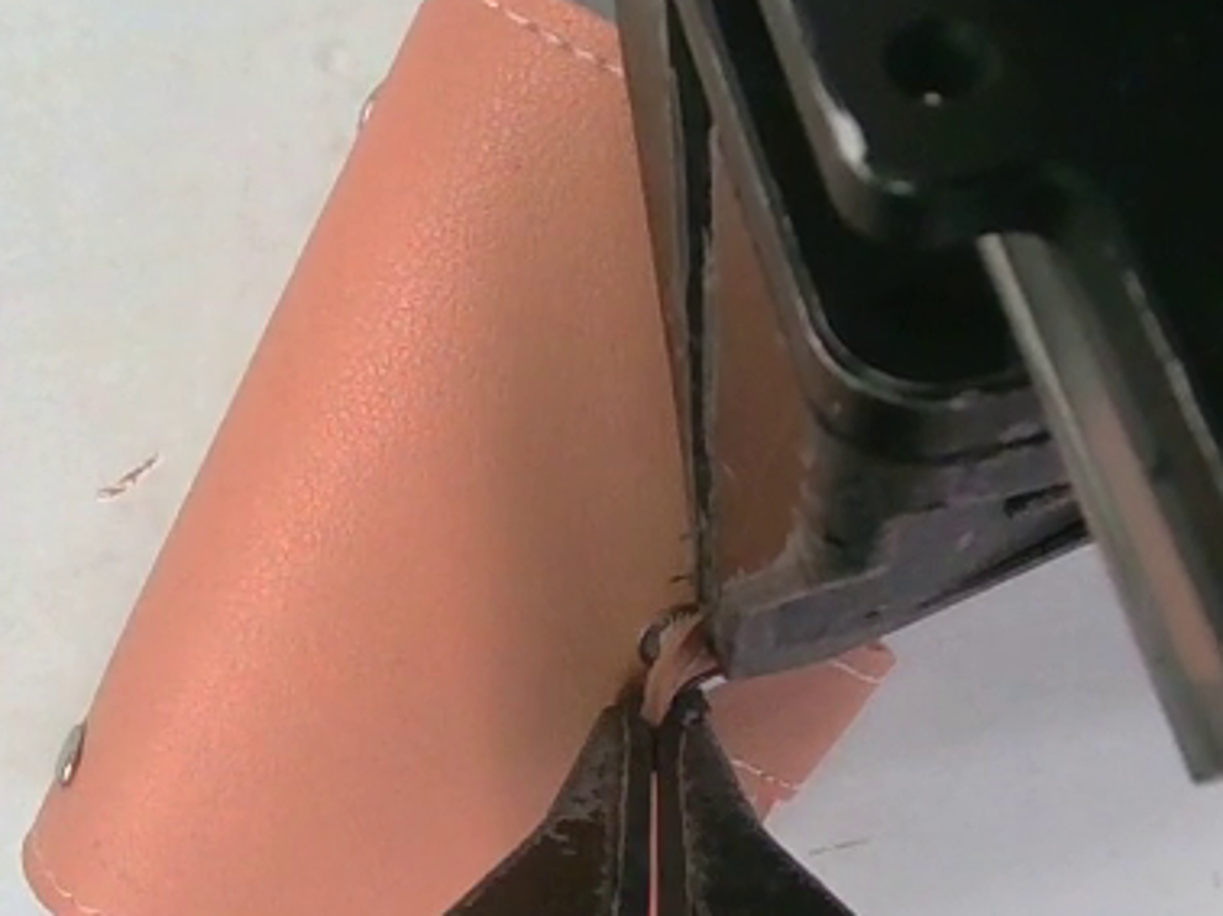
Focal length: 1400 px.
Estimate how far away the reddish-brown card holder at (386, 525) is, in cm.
14.2
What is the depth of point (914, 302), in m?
0.055
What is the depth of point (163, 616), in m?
0.138
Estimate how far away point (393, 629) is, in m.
0.140
